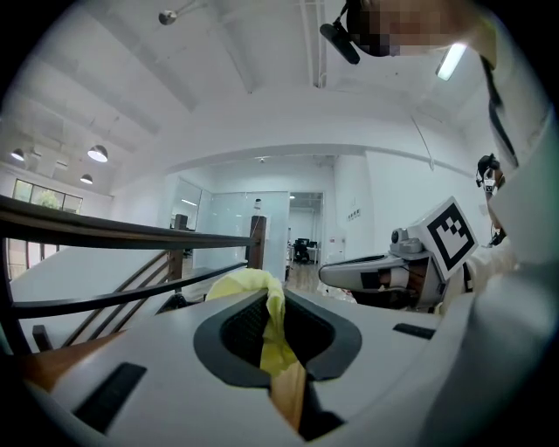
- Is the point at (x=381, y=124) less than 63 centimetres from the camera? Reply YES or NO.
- NO.
